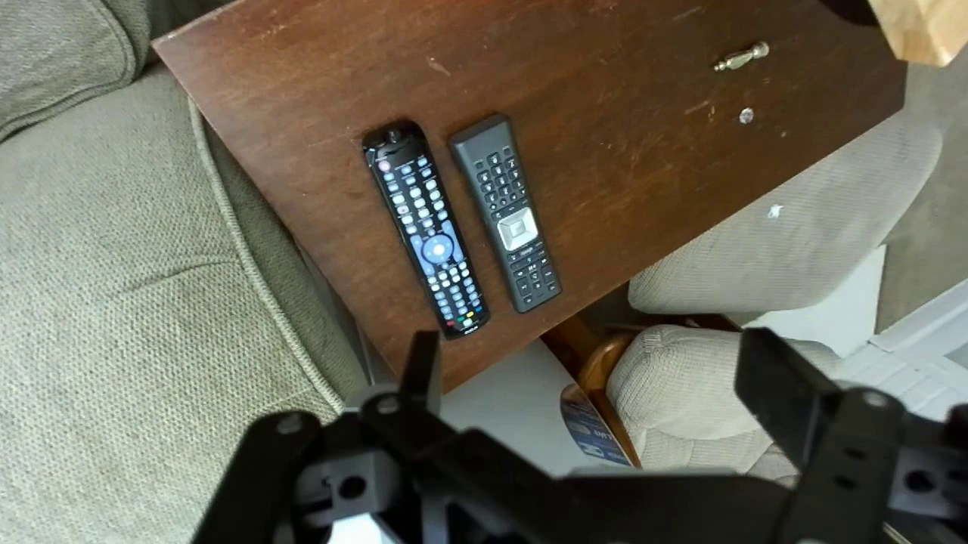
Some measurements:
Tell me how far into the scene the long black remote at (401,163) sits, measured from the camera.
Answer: 42.0 centimeters
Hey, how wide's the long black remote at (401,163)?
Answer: 4.5 centimeters
